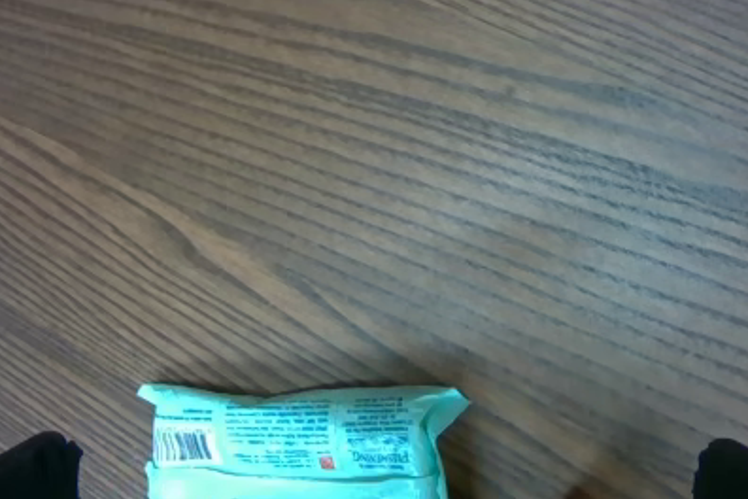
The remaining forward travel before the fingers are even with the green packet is 0.087 meters.
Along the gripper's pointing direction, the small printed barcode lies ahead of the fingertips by 0.103 meters.
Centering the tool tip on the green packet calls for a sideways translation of 0.037 meters to the left.
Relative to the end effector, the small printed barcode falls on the left.
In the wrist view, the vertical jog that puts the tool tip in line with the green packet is 0.091 meters down.
